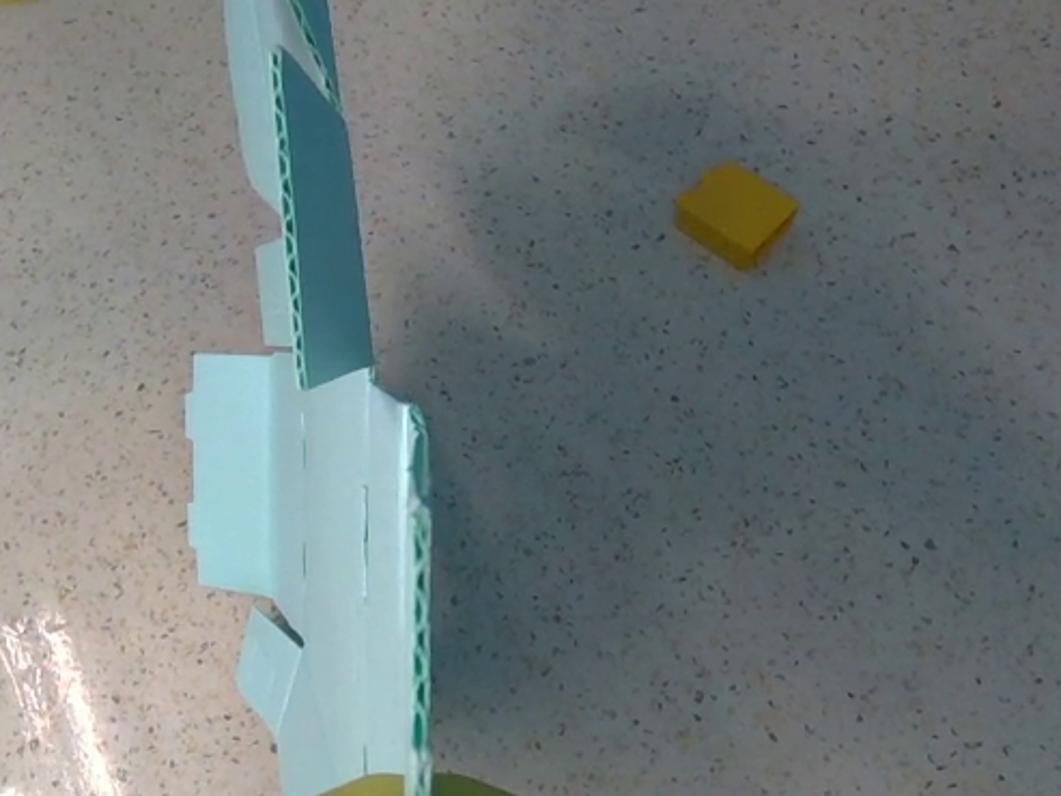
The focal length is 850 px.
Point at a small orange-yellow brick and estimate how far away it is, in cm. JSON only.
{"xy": [734, 214], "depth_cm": 35.9}
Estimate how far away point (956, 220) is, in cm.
35.9
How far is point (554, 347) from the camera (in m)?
0.367
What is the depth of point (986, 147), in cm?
36.9
